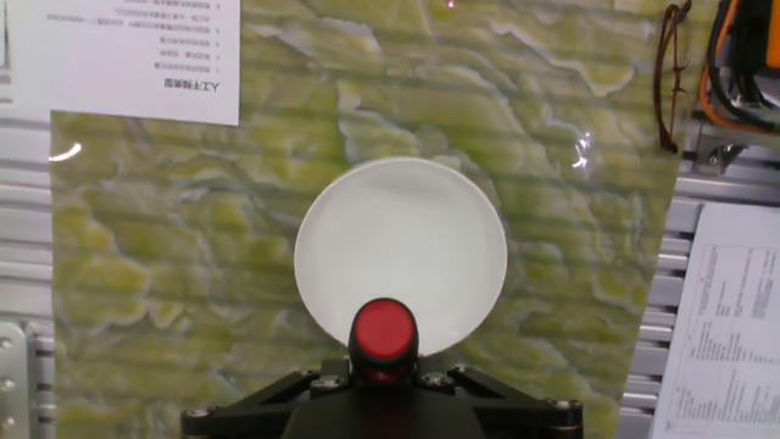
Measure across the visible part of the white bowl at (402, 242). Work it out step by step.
True size ~ 18.3 cm
Edge pixels: (296, 240), (506, 267)
Apparent size = sqrt((506 - 296)**2 + (267 - 240)**2) = 212 px
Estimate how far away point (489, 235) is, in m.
0.490
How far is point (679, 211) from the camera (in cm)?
55.0
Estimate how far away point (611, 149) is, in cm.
53.4
